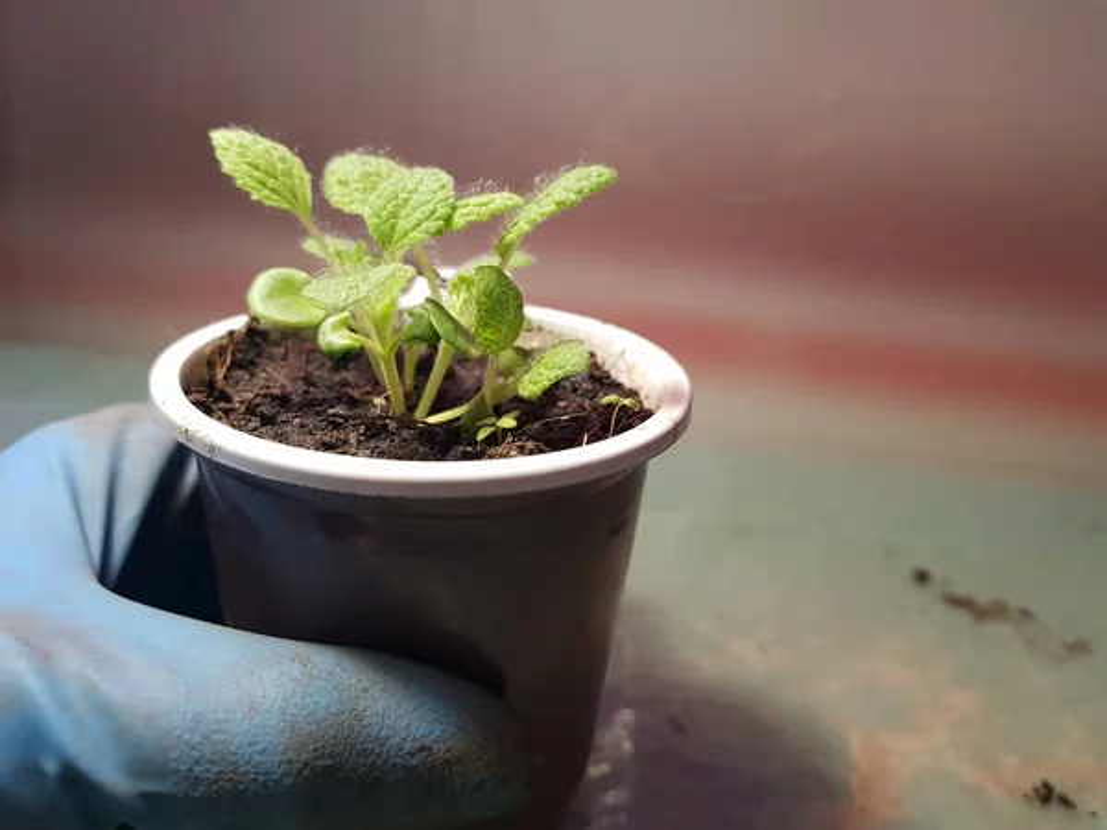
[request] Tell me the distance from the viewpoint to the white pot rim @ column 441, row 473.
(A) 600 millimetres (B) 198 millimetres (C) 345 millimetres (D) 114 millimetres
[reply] B
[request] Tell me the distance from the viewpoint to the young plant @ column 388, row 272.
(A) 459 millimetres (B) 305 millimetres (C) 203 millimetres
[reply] C
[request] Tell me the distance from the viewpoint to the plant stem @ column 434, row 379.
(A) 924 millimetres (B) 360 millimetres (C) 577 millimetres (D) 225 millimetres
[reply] D
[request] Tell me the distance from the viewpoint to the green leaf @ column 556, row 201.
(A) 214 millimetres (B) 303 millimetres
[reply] A
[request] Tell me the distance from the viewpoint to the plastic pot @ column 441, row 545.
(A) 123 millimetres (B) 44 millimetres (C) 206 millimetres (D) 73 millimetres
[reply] C
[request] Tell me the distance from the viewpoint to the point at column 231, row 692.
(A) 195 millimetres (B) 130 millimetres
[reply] A
